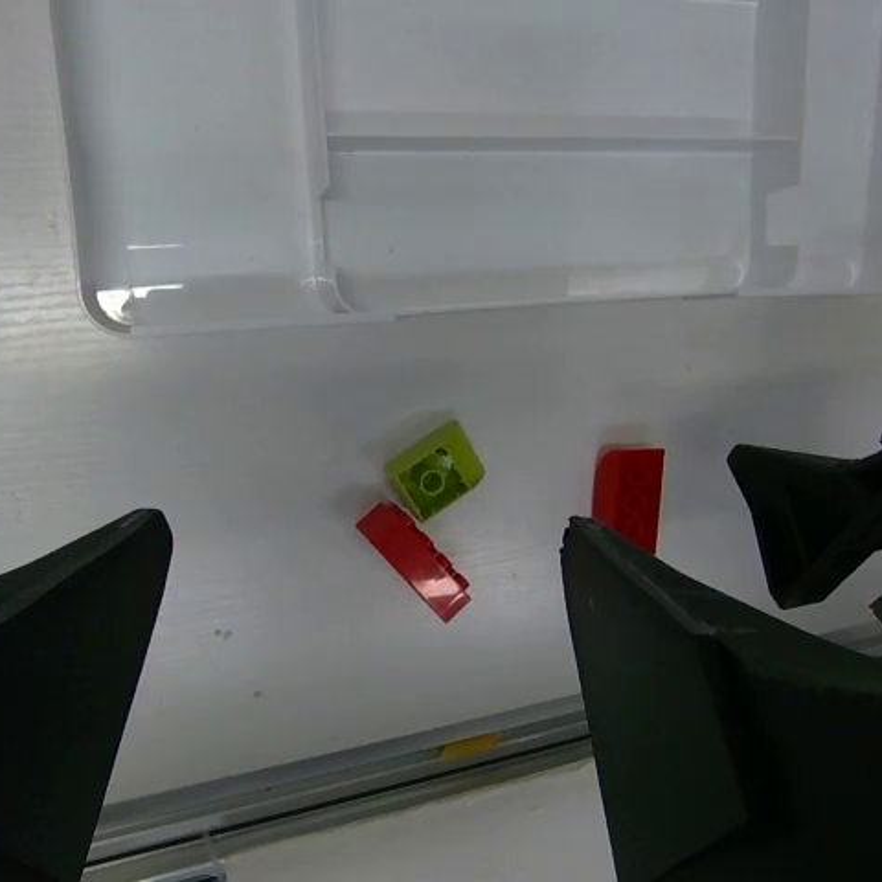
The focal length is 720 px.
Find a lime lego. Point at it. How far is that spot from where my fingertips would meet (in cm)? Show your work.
Where the fingertips would meet: pixel (356, 528), depth ≈ 14.9 cm
Lime lego: pixel (436, 469), depth ≈ 37.2 cm
Forward = object depth - fingertip depth = 37.2 - 14.9 = 22.3 cm
Right of the fingertips ≈ 3.2 cm
Down from the fingertips ≈ -0.5 cm
Total distance = √(forward² + right² + down²) = √(22.3² + 3.2² + (-0.5)²) = 22.5 cm
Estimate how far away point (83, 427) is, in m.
0.338
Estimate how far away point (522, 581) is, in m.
0.423
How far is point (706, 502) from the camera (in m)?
0.452
